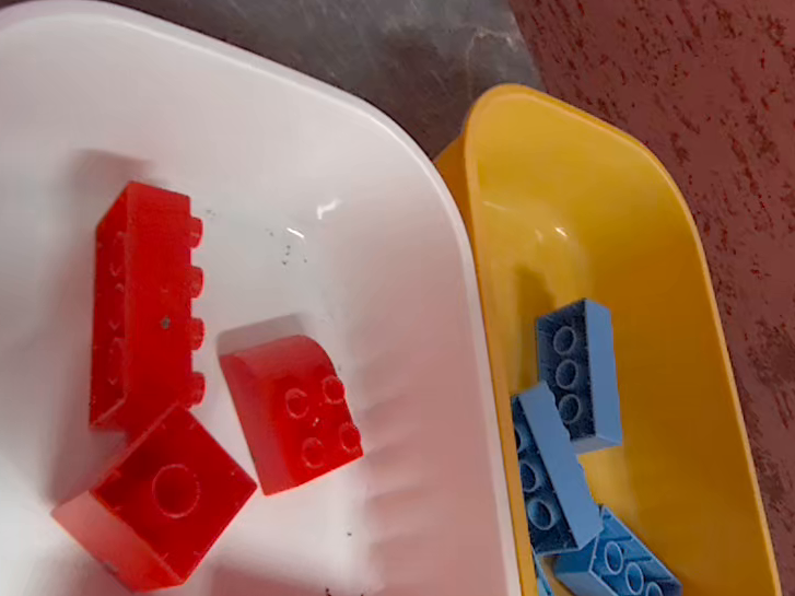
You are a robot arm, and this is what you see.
Drawing a vertical divider line midway between the red lego near [285, 388] and the blue brick near [577, 361], which side of it is the blue brick near [577, 361] on, left or right?
[A] left [B] right
Answer:
B
If you're looking at the red lego near [285, 388] in the image and want to look at the blue brick near [577, 361] next, which way do you shift your gaze, right or left?
[A] left [B] right
Answer:
B
